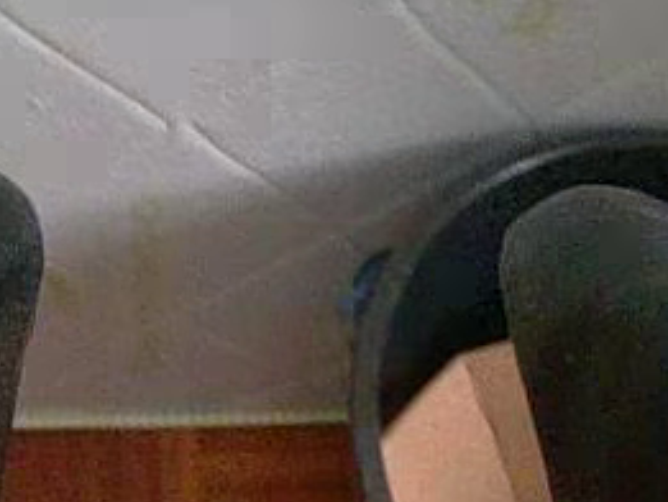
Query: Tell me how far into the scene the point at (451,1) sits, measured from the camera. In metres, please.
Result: Roughly 0.410 m.
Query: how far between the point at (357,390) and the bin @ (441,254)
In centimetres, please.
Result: Roughly 8.7 cm.
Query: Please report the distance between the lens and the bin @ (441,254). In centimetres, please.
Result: Roughly 45.5 cm.
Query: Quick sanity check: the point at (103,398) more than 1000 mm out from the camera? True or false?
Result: False.
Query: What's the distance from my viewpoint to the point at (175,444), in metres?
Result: Roughly 0.675 m.
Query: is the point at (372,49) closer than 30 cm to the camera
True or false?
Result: False.
